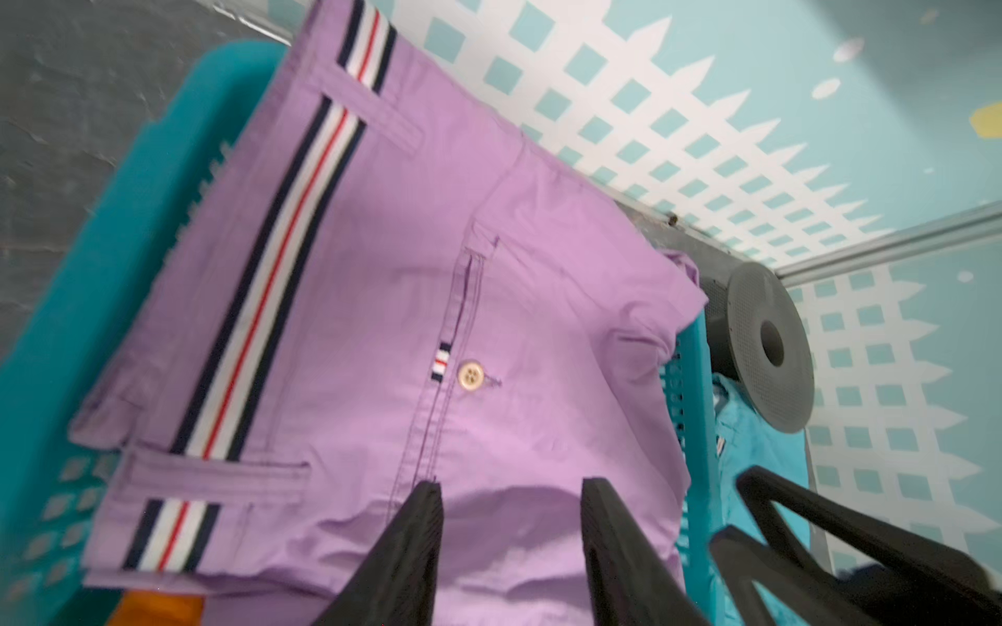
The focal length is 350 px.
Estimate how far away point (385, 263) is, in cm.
17.8
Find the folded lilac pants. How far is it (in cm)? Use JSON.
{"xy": [434, 271], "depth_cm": 19.3}
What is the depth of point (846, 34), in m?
0.295
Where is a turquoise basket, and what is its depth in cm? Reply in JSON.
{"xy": [108, 244], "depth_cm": 12.5}
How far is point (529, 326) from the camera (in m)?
0.215
